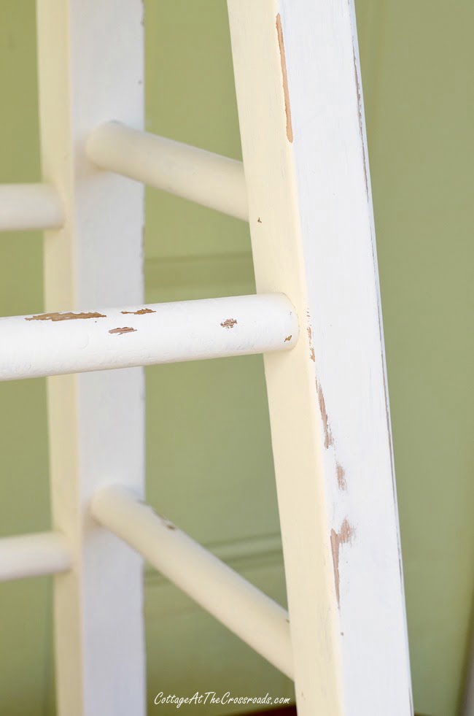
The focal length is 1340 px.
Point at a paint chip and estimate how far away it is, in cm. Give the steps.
Position in the image: (284, 78)
Opposite edges: (278, 12), (290, 141)
Size in the image = √((290 - 278)² + (141 - 12)²) = 130 px
Physical size ≈ 7.5 cm
Depth = focal length · physical size / size in the image = 1340 · 7.5 / 130 = 77.3 cm
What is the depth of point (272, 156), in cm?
79.4
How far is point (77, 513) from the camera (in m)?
1.11
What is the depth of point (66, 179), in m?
1.07
